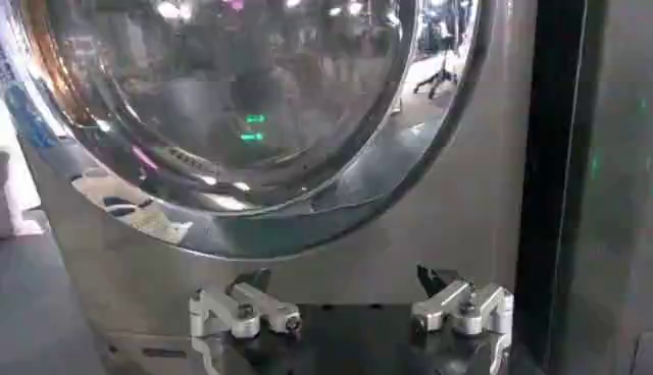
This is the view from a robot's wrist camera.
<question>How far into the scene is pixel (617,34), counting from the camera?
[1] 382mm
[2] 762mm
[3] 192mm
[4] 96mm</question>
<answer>[1] 382mm</answer>
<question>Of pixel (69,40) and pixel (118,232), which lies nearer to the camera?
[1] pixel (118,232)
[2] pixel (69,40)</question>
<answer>[2] pixel (69,40)</answer>
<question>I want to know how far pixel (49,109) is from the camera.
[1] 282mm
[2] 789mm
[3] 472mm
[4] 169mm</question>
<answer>[3] 472mm</answer>
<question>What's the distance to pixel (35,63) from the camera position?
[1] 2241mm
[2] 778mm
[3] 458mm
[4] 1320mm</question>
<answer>[3] 458mm</answer>
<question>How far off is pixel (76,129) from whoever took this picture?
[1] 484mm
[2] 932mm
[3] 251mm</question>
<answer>[1] 484mm</answer>
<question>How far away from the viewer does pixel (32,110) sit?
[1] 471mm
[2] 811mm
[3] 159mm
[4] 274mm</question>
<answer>[1] 471mm</answer>
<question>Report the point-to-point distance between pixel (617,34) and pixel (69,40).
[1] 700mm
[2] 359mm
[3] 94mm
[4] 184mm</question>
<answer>[1] 700mm</answer>
